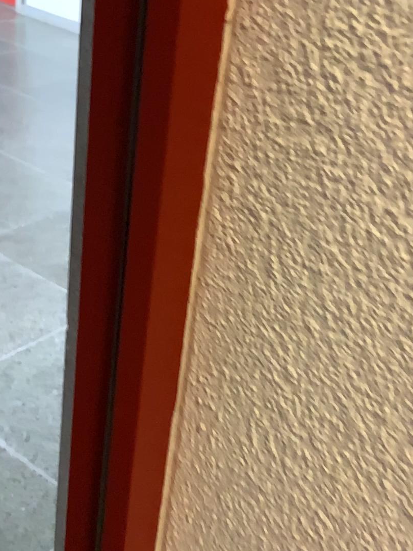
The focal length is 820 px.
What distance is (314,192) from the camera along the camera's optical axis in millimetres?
325

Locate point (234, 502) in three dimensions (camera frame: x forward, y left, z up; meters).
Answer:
(0.42, -0.01, -0.11)

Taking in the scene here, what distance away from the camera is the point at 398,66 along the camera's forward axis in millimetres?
285

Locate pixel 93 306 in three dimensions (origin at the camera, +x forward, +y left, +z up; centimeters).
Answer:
(41, 6, -2)

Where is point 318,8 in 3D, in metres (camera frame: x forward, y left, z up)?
(0.30, -0.04, 0.10)

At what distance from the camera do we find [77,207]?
406mm

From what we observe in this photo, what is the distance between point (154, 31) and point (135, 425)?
202 millimetres

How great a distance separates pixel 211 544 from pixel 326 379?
0.46ft

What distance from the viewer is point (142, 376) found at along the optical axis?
0.40 meters

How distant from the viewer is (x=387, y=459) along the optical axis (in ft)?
1.13

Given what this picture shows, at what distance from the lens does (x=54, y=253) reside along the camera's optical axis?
324 centimetres

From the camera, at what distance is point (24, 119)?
4.43 meters

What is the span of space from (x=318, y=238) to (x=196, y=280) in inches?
3.0

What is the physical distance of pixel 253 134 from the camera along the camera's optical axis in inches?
13.2

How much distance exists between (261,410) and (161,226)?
0.10 metres

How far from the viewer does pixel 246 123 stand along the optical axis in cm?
33
